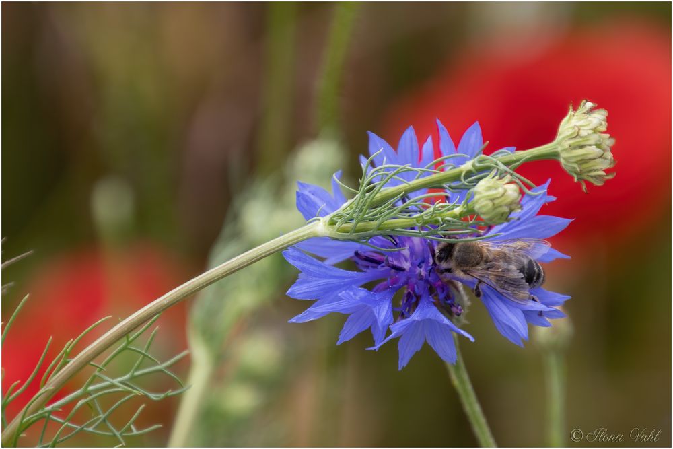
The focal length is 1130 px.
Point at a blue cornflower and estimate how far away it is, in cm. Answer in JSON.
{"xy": [412, 264], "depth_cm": 14.6}
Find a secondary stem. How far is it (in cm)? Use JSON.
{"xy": [464, 170], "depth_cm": 12.3}
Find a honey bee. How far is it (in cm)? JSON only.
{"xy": [494, 264], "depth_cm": 14.3}
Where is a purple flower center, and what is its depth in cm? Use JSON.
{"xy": [410, 274], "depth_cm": 14.5}
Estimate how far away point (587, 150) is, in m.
0.125
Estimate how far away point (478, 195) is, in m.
0.122
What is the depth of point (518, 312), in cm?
13.5
